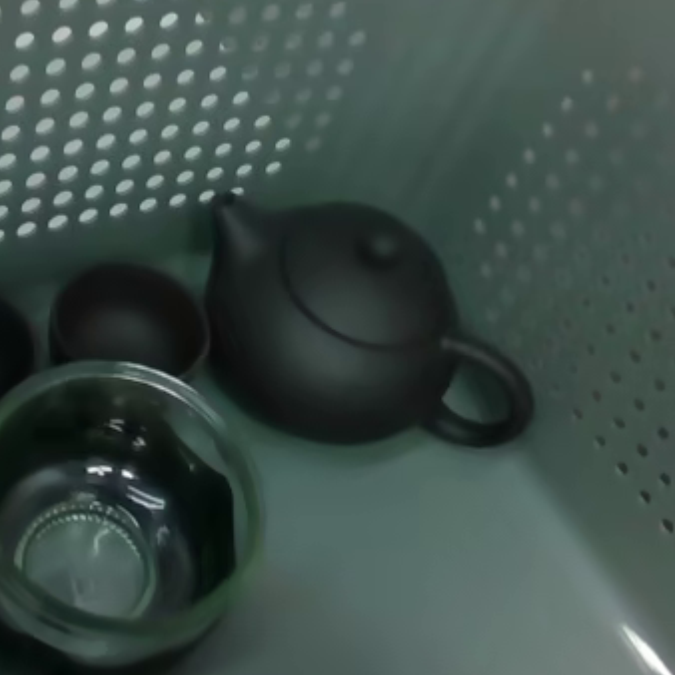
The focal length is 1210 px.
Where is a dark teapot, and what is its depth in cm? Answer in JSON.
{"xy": [338, 340], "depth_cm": 34.7}
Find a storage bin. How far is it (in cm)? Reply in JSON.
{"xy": [512, 46], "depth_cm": 33.9}
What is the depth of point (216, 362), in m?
0.37
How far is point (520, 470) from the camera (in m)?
0.39
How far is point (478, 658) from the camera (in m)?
0.35
